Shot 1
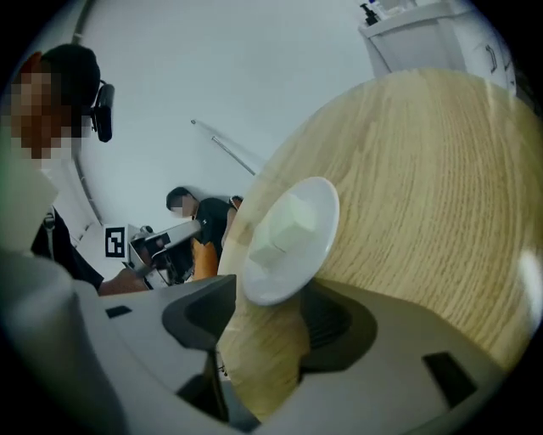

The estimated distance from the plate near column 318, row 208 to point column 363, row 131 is 5 inches.
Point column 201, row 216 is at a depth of 39 inches.
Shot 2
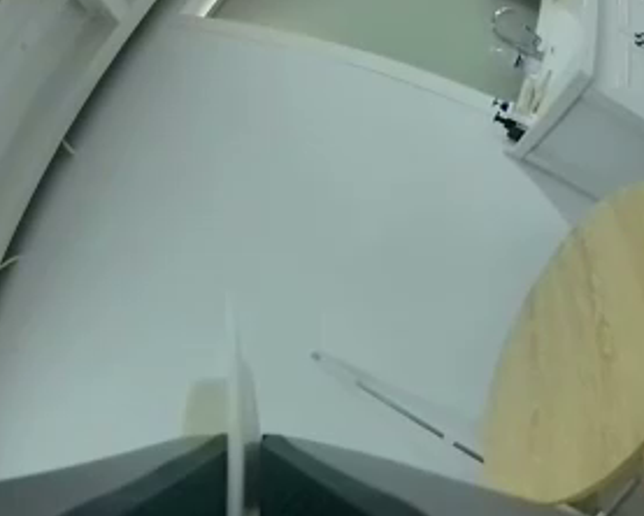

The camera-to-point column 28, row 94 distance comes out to 51 inches.
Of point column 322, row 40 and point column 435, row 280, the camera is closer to point column 435, row 280.
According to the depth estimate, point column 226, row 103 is 59 inches from the camera.
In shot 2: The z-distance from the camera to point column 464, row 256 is 50 inches.
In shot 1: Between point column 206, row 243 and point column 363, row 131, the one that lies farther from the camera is point column 206, row 243.
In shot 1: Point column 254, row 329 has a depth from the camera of 5 inches.
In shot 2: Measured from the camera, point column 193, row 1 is 67 inches away.
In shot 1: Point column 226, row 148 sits 28 inches from the camera.
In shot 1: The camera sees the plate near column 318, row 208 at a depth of 5 inches.
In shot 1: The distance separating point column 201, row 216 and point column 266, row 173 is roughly 32 inches.
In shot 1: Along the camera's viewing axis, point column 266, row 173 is 15 inches out.
